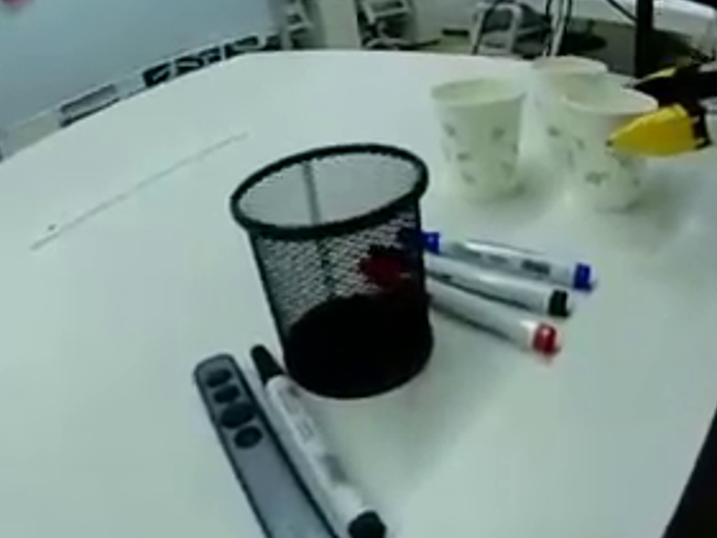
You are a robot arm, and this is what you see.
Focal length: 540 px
Would a 200 millimetres slot accommodate the pen holder widthwise? Reply YES or NO. YES
How long is the pen holder at its longest point, in mm? A rough figure will do. Spell it out. one hundred twenty-six millimetres
